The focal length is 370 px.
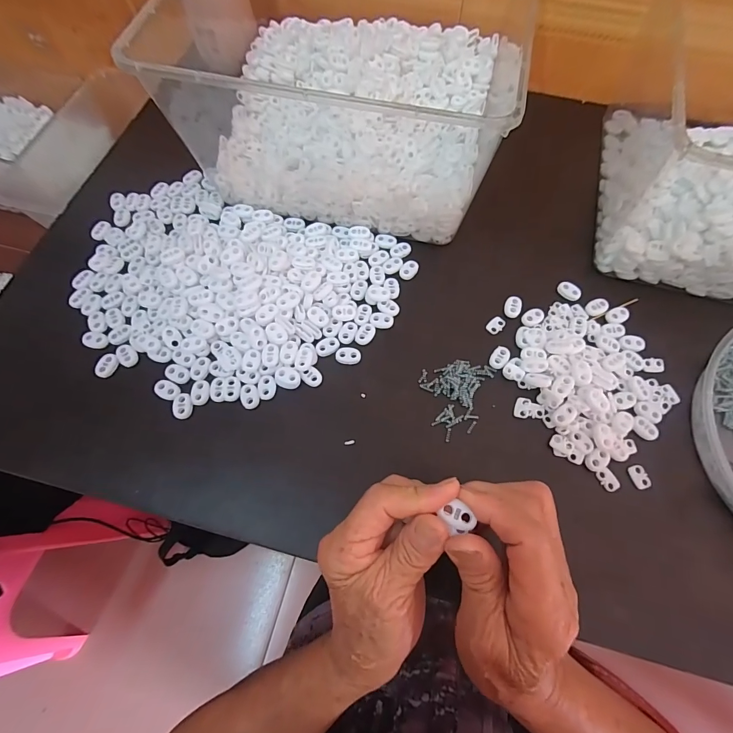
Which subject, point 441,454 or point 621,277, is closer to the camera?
point 441,454

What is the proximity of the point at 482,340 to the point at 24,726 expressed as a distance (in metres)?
2.16

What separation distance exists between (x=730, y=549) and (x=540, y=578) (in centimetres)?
22.8

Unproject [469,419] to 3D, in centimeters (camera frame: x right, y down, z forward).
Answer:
(9.0, 4.6, 31.5)

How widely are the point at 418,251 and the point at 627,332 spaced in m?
0.22

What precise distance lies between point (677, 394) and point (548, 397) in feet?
0.40

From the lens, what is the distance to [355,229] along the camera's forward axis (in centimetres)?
38.7

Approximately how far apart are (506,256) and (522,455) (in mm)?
208

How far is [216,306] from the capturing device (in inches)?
13.59

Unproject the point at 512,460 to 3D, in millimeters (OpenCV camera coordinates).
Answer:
(121, 78, 297)

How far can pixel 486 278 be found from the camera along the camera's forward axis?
37.3 centimetres

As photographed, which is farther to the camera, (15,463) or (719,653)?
(15,463)

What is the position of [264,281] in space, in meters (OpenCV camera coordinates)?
(-0.094, -0.078, 0.351)

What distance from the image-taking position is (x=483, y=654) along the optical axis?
0.584 feet

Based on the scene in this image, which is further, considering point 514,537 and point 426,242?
point 426,242

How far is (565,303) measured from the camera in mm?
356

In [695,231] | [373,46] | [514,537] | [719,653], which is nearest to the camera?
[514,537]

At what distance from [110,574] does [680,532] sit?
1.24 meters

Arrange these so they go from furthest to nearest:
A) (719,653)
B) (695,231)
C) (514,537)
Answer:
1. (695,231)
2. (719,653)
3. (514,537)

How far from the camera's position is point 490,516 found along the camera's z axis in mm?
188

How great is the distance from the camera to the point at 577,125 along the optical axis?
1.544 feet

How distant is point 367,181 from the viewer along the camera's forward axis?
0.36 m

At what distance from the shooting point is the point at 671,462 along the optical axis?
296 mm
